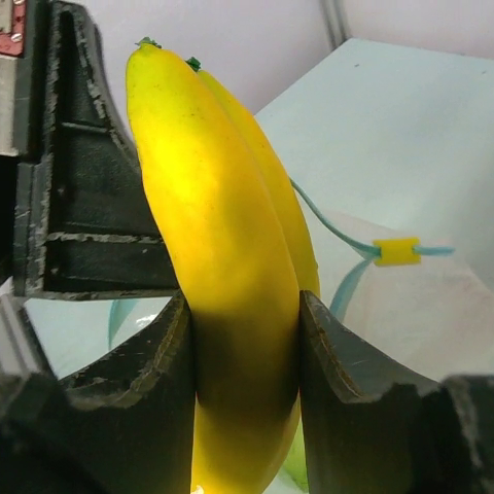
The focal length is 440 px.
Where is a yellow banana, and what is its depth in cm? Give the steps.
Position in the image: (213, 210)
Edge pixels: (175, 272), (288, 253)
Span in the image = √((288 − 175)² + (272 − 253)²) = 115 px
Physical span ≈ 3.0 cm
Depth = focal length × physical span ÷ span in the image = 440 × 3.0 ÷ 115 = 11.5 cm
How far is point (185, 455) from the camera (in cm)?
10.7
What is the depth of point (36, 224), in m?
0.147
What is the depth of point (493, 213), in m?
0.448
